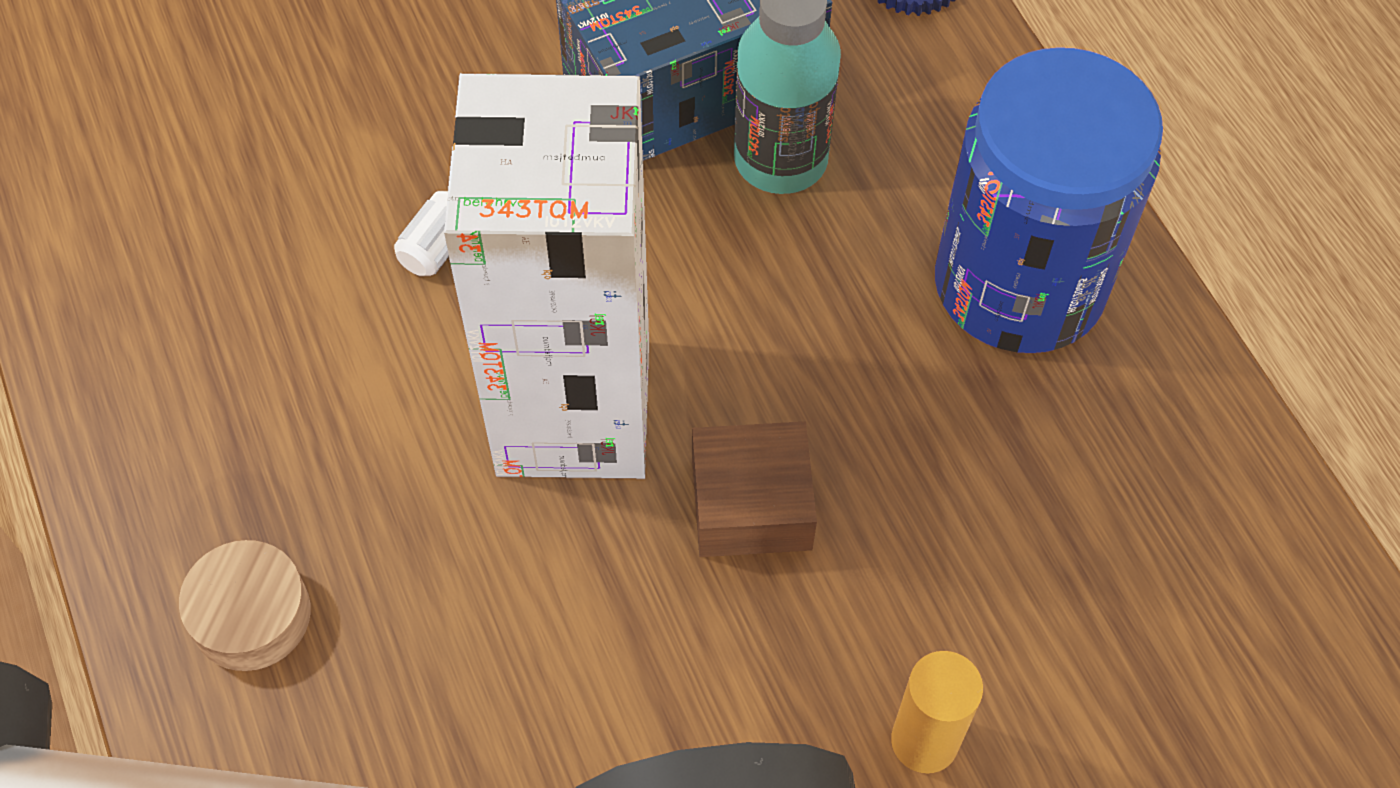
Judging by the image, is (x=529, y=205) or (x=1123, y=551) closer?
(x=529, y=205)

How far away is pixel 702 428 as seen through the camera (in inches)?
30.71

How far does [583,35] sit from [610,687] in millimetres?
310

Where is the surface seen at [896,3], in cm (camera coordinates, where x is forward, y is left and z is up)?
(93.1, -10.4, 20.7)

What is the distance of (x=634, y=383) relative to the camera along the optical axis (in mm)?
723

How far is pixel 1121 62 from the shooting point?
203.7cm

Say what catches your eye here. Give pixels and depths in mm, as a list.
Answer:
- box [553,269]: 648 mm
- block [753,489]: 766 mm

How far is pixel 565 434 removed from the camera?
0.76 m

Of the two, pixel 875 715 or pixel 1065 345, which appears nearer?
pixel 875 715

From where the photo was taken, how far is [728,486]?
2.515ft

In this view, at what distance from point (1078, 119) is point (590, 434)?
9.72 inches

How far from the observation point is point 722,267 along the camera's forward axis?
0.86 meters

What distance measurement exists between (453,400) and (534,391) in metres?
0.10

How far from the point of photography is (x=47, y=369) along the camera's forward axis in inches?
32.56

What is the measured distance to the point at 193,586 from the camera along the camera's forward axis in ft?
2.46

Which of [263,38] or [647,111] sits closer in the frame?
[647,111]

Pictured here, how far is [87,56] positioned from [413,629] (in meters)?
0.37

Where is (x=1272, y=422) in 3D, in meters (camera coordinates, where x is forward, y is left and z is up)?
(0.818, -0.267, -0.013)
